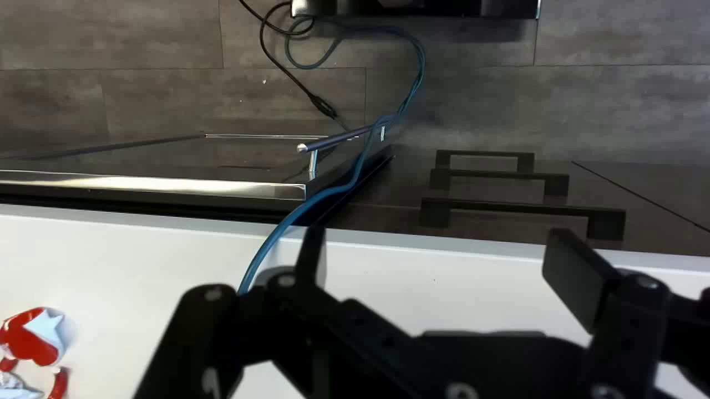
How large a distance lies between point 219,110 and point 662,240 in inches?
45.93

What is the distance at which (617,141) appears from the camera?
3.432 feet

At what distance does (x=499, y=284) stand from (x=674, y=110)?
96.1 cm

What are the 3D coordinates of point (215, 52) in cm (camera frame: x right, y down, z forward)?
(-42.7, -44.6, 122.2)

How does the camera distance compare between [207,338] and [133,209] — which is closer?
[207,338]

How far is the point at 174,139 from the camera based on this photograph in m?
1.000

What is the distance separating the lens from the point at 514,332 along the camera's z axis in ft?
1.211

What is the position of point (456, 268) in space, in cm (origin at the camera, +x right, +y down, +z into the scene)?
(8.9, 6.1, 36.6)

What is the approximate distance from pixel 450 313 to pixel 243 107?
1046 millimetres

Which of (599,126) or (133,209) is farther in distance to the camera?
(599,126)

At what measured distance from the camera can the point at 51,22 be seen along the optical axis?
4.360 ft

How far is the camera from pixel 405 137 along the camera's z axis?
1.158 m

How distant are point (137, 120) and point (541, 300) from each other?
4.488 feet

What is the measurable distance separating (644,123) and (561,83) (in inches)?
8.85

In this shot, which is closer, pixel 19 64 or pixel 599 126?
pixel 599 126

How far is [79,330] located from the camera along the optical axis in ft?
1.568

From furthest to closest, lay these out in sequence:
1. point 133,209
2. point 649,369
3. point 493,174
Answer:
point 493,174 > point 133,209 > point 649,369

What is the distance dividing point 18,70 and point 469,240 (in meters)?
1.704

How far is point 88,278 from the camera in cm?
45.7

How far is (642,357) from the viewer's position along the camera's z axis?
0.081 m

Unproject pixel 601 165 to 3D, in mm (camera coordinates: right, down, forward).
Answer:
(599, -89, 1004)

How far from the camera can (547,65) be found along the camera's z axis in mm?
1040

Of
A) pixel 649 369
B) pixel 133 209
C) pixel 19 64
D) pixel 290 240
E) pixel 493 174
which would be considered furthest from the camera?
pixel 19 64
